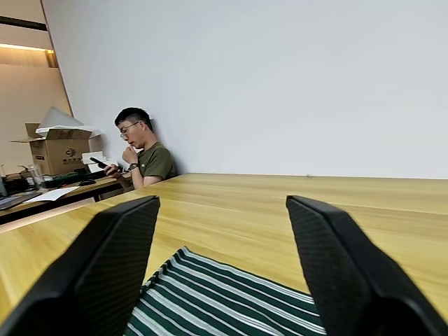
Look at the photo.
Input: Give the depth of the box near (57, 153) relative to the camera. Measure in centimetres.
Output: Its depth is about 145.7 centimetres.
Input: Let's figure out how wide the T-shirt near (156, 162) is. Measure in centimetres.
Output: roughly 19.5 centimetres
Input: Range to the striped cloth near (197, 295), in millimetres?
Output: It's roughly 314 millimetres from the lens.
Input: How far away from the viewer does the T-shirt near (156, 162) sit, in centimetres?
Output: The camera is 115.3 centimetres from the T-shirt near (156, 162).
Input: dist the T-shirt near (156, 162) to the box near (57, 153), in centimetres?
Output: I get 84.0 centimetres.
